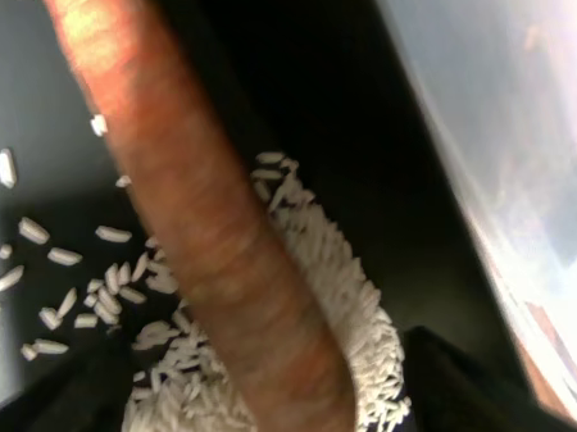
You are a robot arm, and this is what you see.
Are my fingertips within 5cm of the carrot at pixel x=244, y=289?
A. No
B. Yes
B. Yes
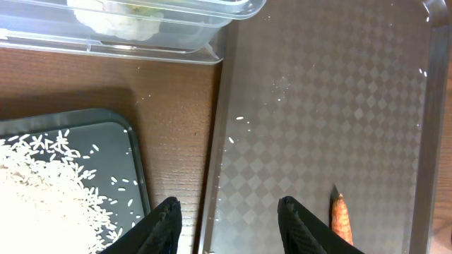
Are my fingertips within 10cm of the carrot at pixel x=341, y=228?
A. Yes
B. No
B. No
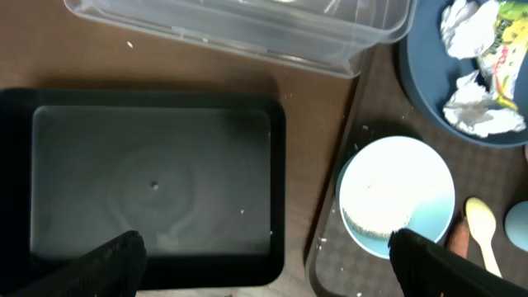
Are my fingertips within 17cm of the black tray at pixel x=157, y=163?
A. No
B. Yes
A. No
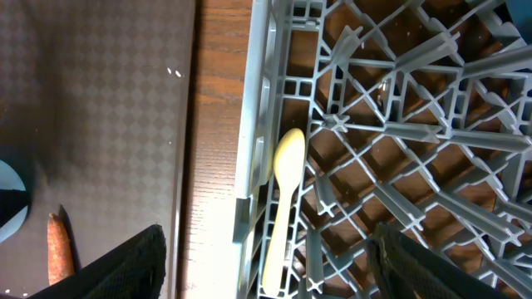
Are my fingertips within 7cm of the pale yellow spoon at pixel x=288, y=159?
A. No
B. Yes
A. No
